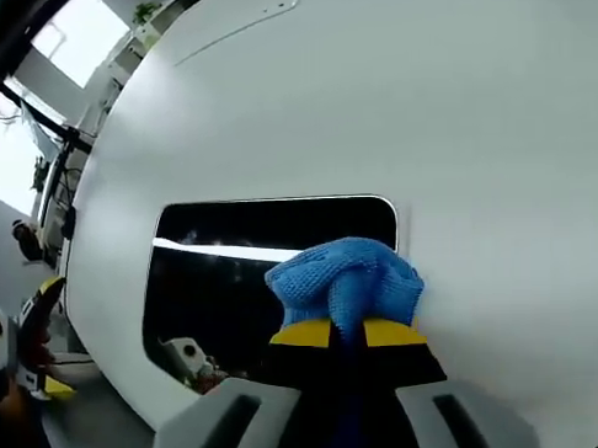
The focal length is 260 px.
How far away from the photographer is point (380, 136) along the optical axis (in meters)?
0.16

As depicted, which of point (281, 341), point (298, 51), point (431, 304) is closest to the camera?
point (281, 341)

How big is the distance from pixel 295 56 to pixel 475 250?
0.818 feet

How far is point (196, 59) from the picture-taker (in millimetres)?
367

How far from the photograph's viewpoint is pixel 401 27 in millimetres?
184

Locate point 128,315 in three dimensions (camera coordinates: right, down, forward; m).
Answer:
(-0.203, 0.111, 0.243)

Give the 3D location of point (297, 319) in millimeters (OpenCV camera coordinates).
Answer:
(-2, 42, 110)

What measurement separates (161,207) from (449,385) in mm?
287

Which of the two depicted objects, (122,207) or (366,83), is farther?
(122,207)

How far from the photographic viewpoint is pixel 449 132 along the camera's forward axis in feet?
0.46

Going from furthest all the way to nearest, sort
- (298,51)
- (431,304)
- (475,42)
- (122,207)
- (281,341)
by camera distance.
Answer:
(122,207) → (298,51) → (475,42) → (431,304) → (281,341)

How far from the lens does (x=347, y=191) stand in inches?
6.30

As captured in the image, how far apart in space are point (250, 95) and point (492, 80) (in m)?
0.23

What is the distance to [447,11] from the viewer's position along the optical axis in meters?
0.17

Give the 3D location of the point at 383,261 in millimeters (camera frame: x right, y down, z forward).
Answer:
(36, 17, 108)

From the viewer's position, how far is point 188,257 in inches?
8.10

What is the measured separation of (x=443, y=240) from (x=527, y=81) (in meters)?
0.15

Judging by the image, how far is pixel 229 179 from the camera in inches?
8.43

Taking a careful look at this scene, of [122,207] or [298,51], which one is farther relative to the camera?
[122,207]

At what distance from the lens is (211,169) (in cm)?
23.2

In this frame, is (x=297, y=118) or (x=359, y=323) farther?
(x=297, y=118)

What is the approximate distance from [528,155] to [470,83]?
7.2 cm

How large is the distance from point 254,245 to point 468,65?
21.6 cm
